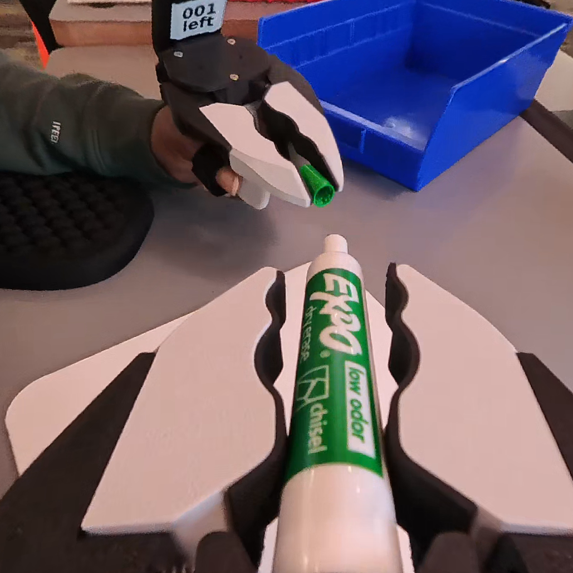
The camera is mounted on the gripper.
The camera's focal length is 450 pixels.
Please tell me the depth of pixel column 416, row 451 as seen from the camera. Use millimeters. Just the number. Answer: 69
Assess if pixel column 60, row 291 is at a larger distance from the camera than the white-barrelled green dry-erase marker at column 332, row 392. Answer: Yes.
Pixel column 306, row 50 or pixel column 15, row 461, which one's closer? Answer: pixel column 15, row 461
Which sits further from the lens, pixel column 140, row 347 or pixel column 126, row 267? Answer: pixel column 126, row 267
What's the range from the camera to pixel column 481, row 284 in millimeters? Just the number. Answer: 330
